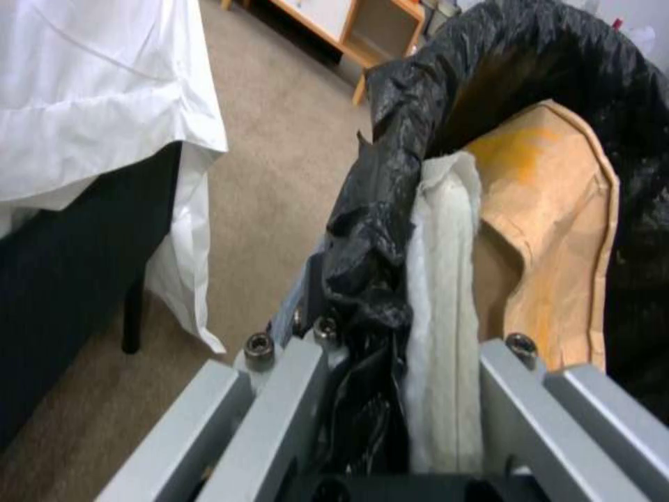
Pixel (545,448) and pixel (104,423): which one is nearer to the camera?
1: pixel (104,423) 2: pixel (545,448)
2

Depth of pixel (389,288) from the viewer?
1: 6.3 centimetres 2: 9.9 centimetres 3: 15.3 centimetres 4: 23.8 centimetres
2

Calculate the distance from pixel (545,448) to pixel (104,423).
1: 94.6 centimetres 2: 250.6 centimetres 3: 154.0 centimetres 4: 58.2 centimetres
4

